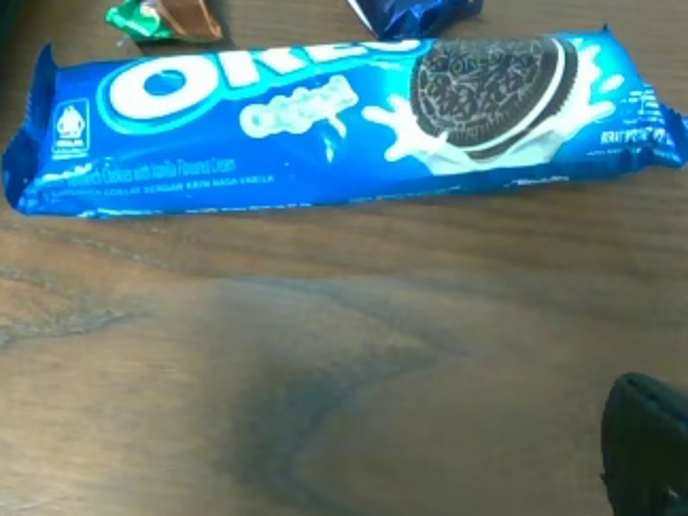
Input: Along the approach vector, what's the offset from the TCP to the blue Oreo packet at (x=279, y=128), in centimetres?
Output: 10.1 cm
